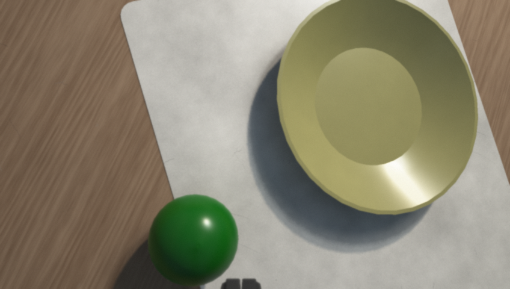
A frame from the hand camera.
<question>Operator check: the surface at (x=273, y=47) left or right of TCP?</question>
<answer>right</answer>
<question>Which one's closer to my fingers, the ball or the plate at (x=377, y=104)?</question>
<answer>ball</answer>
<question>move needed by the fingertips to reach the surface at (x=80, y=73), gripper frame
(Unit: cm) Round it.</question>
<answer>12 to the left, 4 up, 14 forward</answer>
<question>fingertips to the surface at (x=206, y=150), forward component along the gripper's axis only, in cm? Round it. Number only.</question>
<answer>13</answer>
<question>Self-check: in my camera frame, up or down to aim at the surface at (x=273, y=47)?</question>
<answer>up</answer>
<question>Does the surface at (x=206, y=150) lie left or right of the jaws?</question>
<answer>left</answer>
